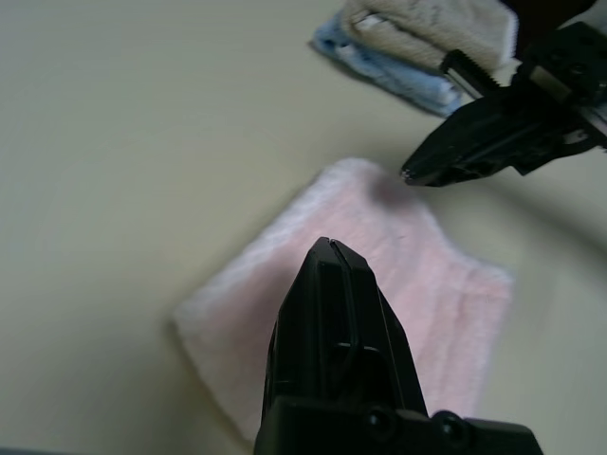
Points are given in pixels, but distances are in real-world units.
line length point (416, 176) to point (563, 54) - 89 mm.
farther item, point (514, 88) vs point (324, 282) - Point (514, 88).
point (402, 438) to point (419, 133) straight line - 298 mm.
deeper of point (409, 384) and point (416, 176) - Point (416, 176).
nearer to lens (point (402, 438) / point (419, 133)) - Point (402, 438).
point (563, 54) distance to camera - 182 mm.
